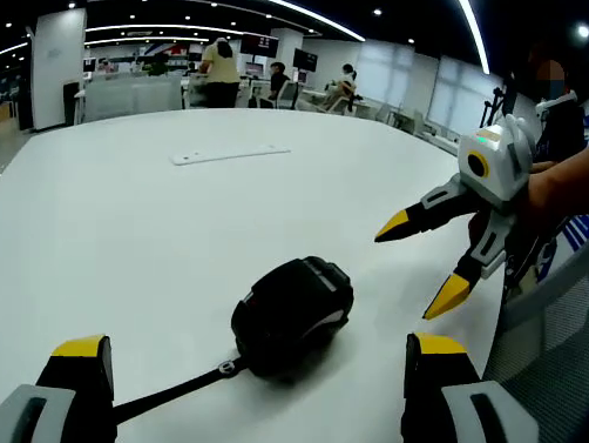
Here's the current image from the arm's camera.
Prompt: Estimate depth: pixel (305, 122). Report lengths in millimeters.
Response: around 1026 mm

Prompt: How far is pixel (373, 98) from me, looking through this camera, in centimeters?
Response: around 579.1 cm

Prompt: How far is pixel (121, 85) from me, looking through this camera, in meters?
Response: around 0.747 m

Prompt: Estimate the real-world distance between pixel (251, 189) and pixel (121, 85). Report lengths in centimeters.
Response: around 90.1 cm

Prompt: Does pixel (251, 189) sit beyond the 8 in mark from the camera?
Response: yes

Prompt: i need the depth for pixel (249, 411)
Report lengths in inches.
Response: around 5.4 in

